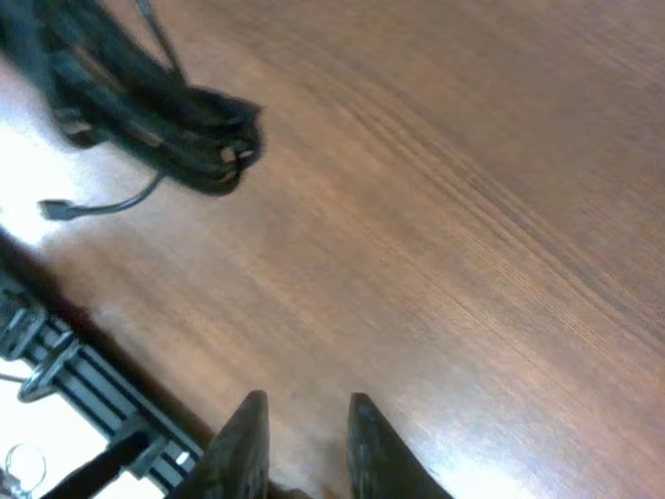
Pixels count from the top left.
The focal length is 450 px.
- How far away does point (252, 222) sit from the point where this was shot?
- 435 mm
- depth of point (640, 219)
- 396 mm
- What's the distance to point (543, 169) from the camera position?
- 406 mm
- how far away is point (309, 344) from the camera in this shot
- 425 mm
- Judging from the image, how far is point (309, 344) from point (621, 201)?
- 302 mm
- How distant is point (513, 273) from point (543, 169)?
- 96 mm
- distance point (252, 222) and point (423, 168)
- 169 mm
